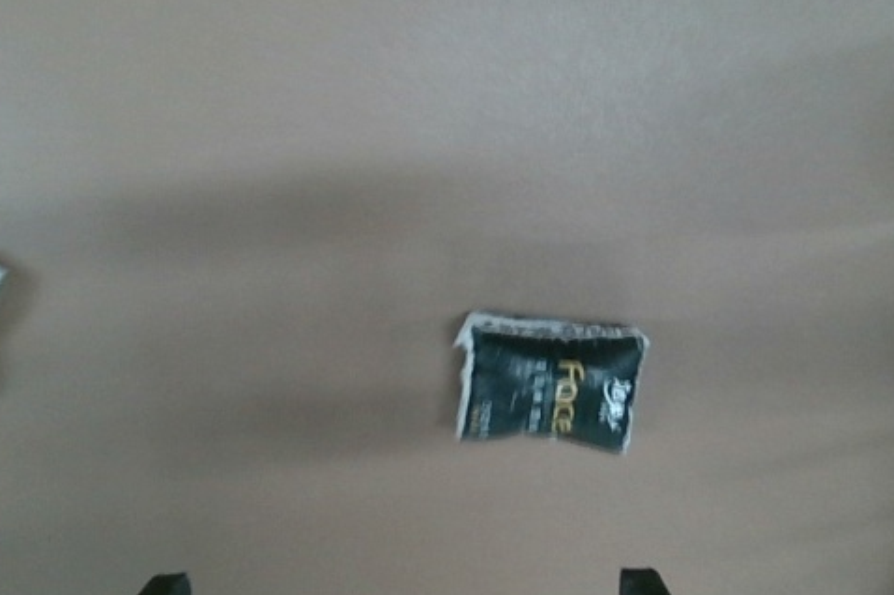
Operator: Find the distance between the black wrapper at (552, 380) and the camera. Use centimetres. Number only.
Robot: 31.9
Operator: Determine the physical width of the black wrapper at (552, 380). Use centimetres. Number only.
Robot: 5.3
